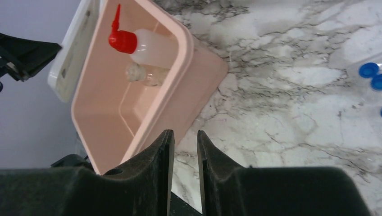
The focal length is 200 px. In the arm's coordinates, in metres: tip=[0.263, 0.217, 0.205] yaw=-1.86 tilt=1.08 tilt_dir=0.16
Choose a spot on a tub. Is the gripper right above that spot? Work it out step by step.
Tub: at (176, 76)
Going straight down, the gripper lands at: (269, 125)
Gap right in the image ≈ -0.052 m
Gap up in the image ≈ 0.058 m
Image right, in the arm's axes = (cos(yaw), sin(yaw)) = (cos(-1.86), sin(-1.86)) = (-0.285, -0.958)
Image up, in the arm's axes = (-sin(yaw), cos(yaw)) = (0.958, -0.285)
Move = gap right × image right + gap up × image up = -0.052 × (-0.285, -0.958) + 0.058 × (0.958, -0.285) = (0.070, 0.033) m
Goal = tip + move = (0.263, 0.217) + (0.070, 0.033) = (0.333, 0.250) m
Length of the move = √(0.070² + 0.033²) = 0.077 m
Lined up (within 0.02 m)? 0.077 ≥ 0.02, so no
